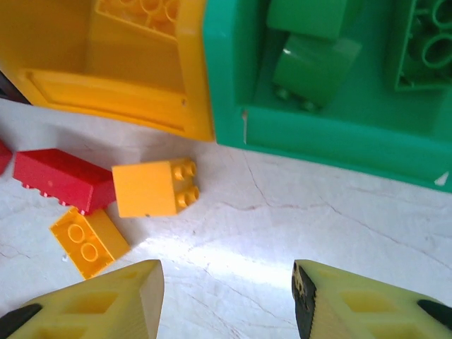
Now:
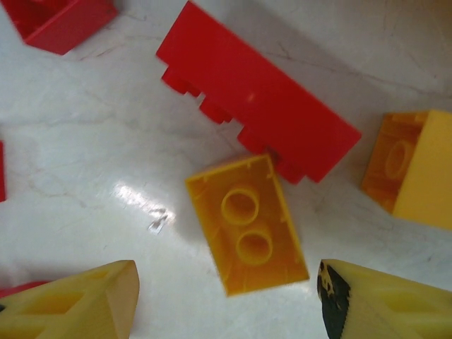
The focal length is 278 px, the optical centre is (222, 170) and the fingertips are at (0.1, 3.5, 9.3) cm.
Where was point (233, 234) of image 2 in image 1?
[78, 247]
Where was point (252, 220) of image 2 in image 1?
[83, 238]
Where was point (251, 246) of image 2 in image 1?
[91, 252]
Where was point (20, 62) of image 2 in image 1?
out of view
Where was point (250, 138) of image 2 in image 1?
[61, 200]
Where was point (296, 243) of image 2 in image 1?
[102, 244]
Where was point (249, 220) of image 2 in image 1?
[82, 238]
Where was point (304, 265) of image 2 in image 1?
[108, 254]
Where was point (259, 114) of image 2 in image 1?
[56, 189]
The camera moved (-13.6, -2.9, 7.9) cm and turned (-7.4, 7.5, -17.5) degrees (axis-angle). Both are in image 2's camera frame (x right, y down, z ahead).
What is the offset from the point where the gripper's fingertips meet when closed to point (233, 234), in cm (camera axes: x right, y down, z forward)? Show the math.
Match in image 1: (78, 247)
Lens distortion: small
With the camera's turn undone = (78, 247) rotated by (7.4, -7.5, 17.5) degrees = (19, 160)
Parallax in x = 19 - 233 = -214 px
Pixels from centre = 19 - 222 = -203 px
Depth = (focal length * move right - pixels from centre * move ahead) / parallax = (278 * (-13.6) - (-203) * 7.9) / (-214) = (-3780.8 - (-1603.7)) / (-214) = -2177.1 / (-214) = 10.2 cm
Right of the camera = (x - centre x) * depth / focal length = (233 - 222) * 10.2 / 278 = 0.4 cm
Down from the camera = (y - centre y) * depth / focal length = (234 - 170) * 10.2 / 278 = 2.3 cm
From the fingertips = (right, down, depth) - fingertips = (0.4, 2.3, 10.2) - (0.1, 3.5, 9.3) = (0.3, -1.2, 0.9) cm
If I closed now, would that point be between the fingertips? maybe
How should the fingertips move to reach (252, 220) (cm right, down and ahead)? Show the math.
Match in image 1: (83, 238)
Lens distortion: small
With the camera's turn undone = (83, 238) rotated by (7.4, -7.5, 17.5) degrees = (27, 152)
Parallax in x = 27 - 252 = -225 px
Pixels from centre = 27 - 222 = -195 px
Depth = (focal length * move right - pixels from centre * move ahead) / parallax = (278 * (-13.6) - (-195) * 7.9) / (-225) = (-3780.8 - (-1540.5)) / (-225) = -2240.3 / (-225) = 10.0 cm
Right of the camera = (x - centre x) * depth / focal length = (252 - 222) * 10.0 / 278 = 1.1 cm
Down from the camera = (y - centre y) * depth / focal length = (220 - 170) * 10.0 / 278 = 1.8 cm
From the fingertips = (right, down, depth) - fingertips = (1.1, 1.8, 10.0) - (0.1, 3.5, 9.3) = (1.0, -1.7, 0.7) cm
If I closed now, would that point be between the fingertips? maybe
